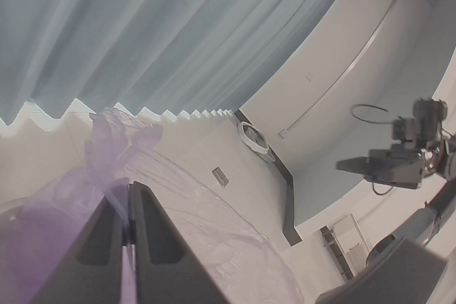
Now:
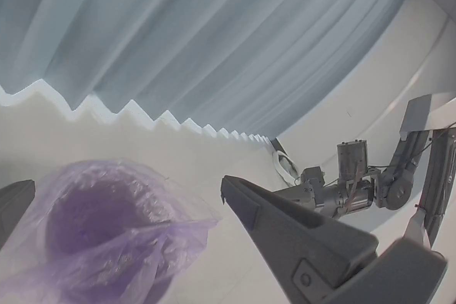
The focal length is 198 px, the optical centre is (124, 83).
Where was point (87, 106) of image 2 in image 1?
[26, 116]
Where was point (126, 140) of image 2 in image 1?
[75, 144]
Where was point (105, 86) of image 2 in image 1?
[41, 91]
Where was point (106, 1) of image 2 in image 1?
[16, 0]
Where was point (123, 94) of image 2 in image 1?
[62, 96]
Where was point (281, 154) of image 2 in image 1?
[245, 124]
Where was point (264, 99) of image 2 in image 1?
[220, 75]
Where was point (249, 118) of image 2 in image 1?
[208, 95]
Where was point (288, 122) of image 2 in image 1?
[249, 92]
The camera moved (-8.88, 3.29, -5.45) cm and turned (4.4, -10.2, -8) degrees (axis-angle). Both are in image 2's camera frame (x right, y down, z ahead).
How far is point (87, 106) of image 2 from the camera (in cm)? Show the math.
In image 1: (26, 116)
Lens distortion: too large to triangulate
Depth ≈ 71.3 cm
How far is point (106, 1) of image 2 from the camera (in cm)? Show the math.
In image 1: (16, 0)
Lens distortion: too large to triangulate
Depth ≈ 46.6 cm
